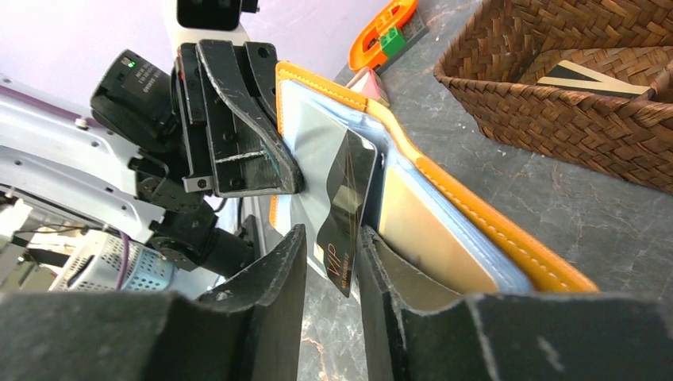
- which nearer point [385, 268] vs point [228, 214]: point [385, 268]
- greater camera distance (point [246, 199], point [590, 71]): point [246, 199]
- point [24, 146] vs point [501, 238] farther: point [24, 146]
